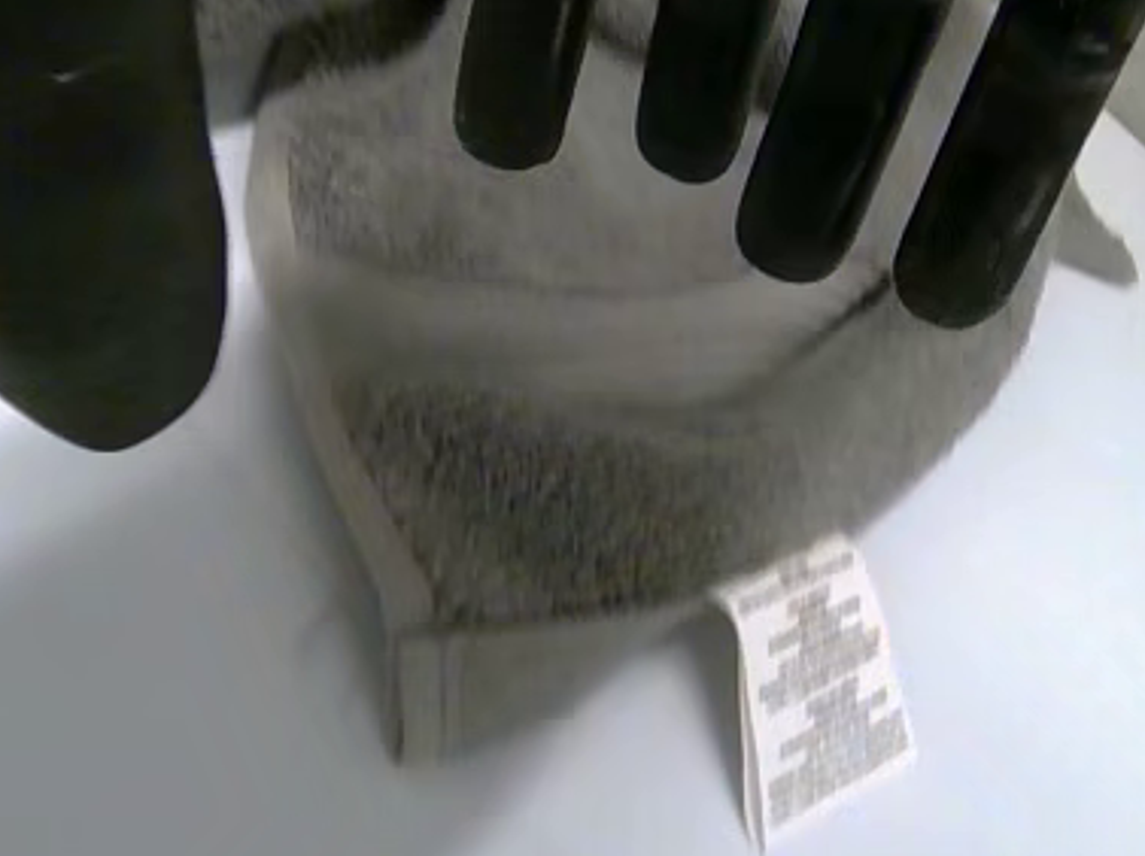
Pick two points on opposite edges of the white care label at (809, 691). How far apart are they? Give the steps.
True size ≈ 4.3 cm
Endpoints: (782, 563), (834, 807)
Apparent size = √((834 - 782)² + (807 - 563)²) = 249 px
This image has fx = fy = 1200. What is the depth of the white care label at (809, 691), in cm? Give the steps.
Distance from the camera = focal length × true size / apparent size = 1200 × 4.3 / 249 = 20.7 cm
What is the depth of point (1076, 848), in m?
0.234
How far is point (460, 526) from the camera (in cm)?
19.0
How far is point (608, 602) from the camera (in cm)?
18.9
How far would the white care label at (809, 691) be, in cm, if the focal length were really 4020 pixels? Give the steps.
Distance from the camera = focal length × true size / apparent size = 4020 × 4.3 / 249 = 69.4 cm
